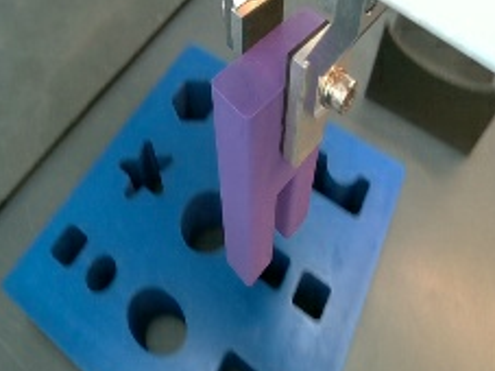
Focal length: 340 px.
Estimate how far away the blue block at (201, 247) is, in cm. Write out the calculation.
Physical size ≈ 22.8 cm
Opposite edges: (96, 166), (346, 359)
Size in pixels = √((346 − 96)² + (359 − 166)²) = 316 px
Distance from the camera = focal length × physical size / size in pixels = 340 × 22.8 / 316 = 24.5 cm
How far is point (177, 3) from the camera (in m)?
0.453
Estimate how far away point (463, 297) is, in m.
0.296
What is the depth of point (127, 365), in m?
0.224
